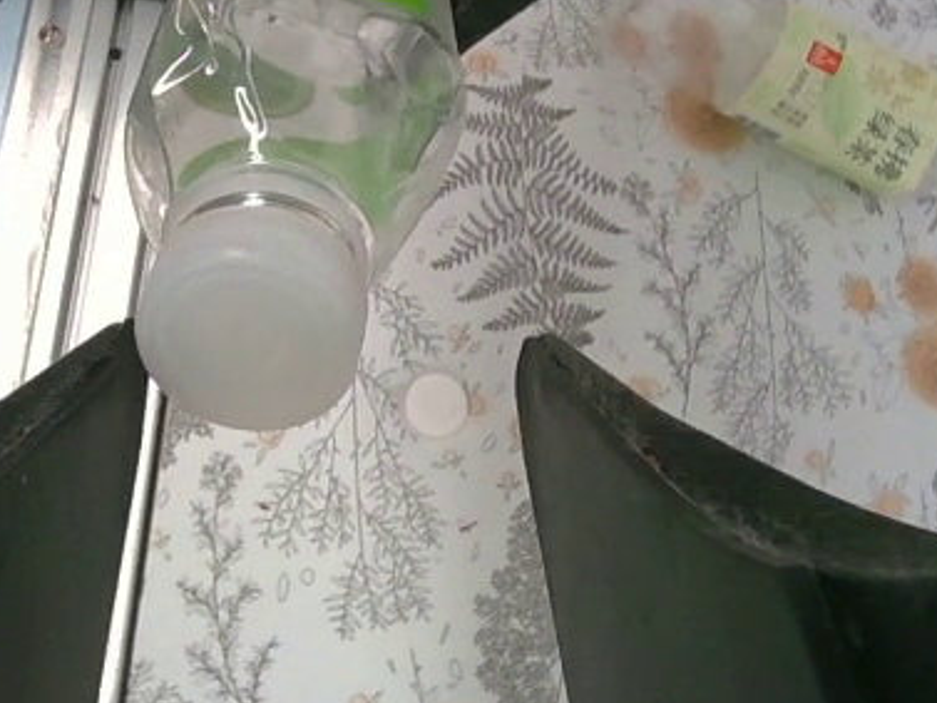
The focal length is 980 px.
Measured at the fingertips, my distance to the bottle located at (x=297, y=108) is 4.0 centimetres.
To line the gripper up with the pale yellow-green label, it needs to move 24.0 centimetres right.
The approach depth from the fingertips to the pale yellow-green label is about 26.7 centimetres.
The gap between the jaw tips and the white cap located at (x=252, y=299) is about 2.2 centimetres.
